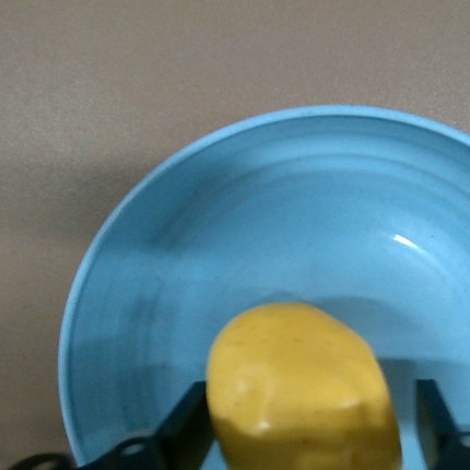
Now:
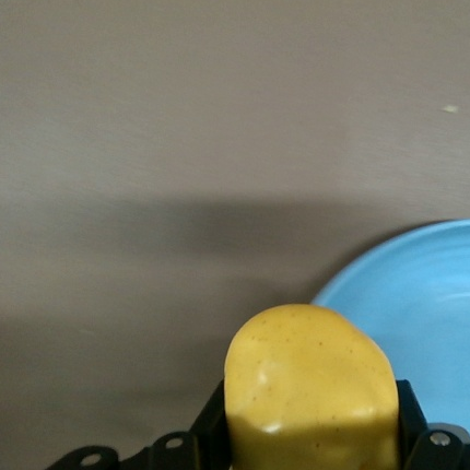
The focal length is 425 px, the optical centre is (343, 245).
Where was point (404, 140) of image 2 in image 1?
[273, 4]
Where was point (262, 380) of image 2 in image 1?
moved
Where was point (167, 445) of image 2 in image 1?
on the gripper
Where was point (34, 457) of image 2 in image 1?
out of view
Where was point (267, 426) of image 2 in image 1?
moved
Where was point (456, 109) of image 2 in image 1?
out of view
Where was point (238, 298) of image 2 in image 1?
[41, 213]
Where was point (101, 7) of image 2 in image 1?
out of view
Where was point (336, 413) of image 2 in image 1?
moved
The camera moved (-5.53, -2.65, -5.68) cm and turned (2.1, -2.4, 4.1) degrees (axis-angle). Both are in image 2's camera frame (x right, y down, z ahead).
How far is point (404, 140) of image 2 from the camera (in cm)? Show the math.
Match in image 1: (273, 4)
Lens distortion: small
Corrected for the turn = (273, 4) rotated by (-2.1, 2.4, -4.1) degrees = (276, 30)
Shift in x = 276 − 404 = -128 px
Pixels from centre = 276 − 343 = -67 px
Depth = (focal length × move right − pixels from centre × move ahead) / shift = (425 × (-5.53) − (-67) × (-5.68)) / (-128) = (-2350.25 − 380.56) / (-128) = -2730.81 / (-128) = 21.3 cm
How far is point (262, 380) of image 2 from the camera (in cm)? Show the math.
Match in image 1: it moved, so can't triangulate
Depth by eye ≈ 12.2 cm
